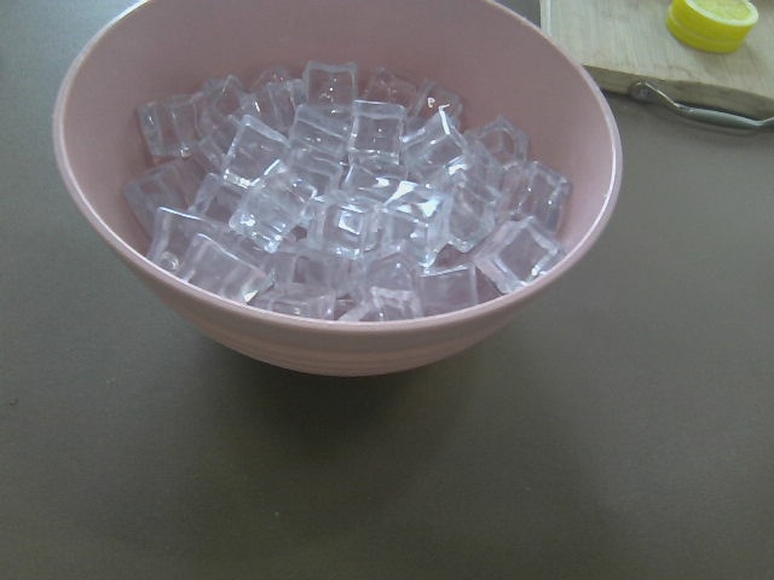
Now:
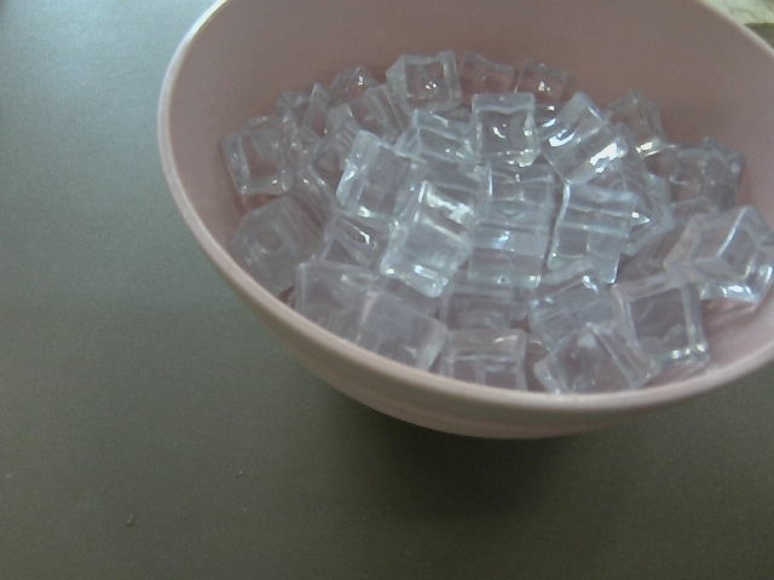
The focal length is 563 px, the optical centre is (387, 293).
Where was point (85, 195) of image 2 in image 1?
[44, 145]
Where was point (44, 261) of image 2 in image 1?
out of view
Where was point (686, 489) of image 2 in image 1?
[450, 489]
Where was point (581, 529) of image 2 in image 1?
[352, 499]
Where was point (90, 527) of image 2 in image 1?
out of view
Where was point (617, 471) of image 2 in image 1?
[400, 462]
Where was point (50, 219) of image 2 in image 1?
[9, 158]
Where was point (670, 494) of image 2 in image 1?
[436, 490]
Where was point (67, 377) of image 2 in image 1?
out of view
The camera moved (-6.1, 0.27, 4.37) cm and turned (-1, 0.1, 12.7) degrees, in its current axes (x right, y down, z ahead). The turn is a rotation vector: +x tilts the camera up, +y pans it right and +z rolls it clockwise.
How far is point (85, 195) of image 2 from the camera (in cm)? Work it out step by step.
Match in image 1: (44, 145)
Lens distortion: small
Corrected for the turn = (44, 145) rotated by (1, -0.1, -12.7) degrees = (16, 214)
Parallax in x = 16 - 85 = -69 px
Pixels from centre = 16 - 387 = -371 px
Depth = (focal length * move right - pixels from centre * move ahead) / parallax = (563 * (-6.1) - (-371) * 4.37) / (-69) = (-3434.3 - (-1621.27)) / (-69) = -1813.03 / (-69) = 26.3 cm
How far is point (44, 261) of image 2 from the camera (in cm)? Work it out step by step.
Match in image 1: out of view, so can't triangulate
Estimated depth ~ 23.8 cm
